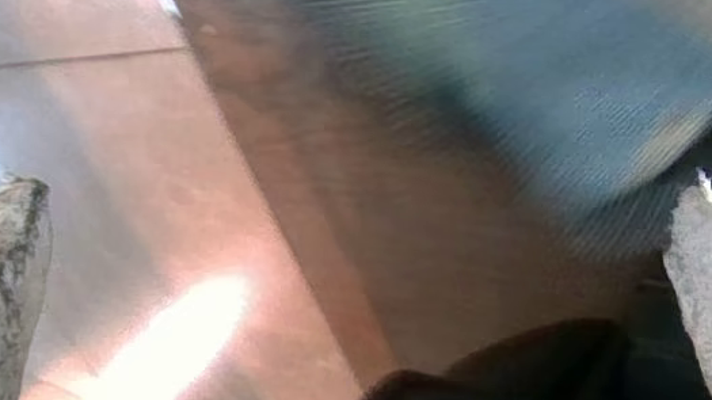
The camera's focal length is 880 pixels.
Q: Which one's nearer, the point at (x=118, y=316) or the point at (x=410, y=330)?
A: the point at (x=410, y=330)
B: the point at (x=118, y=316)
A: A
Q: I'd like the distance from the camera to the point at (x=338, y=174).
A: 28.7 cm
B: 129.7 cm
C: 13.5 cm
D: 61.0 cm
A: D
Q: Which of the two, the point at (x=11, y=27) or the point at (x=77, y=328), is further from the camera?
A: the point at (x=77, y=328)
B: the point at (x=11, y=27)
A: A
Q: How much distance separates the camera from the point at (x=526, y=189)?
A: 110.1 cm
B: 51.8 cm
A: B
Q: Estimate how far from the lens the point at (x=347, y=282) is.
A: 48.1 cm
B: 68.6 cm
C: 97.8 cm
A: B
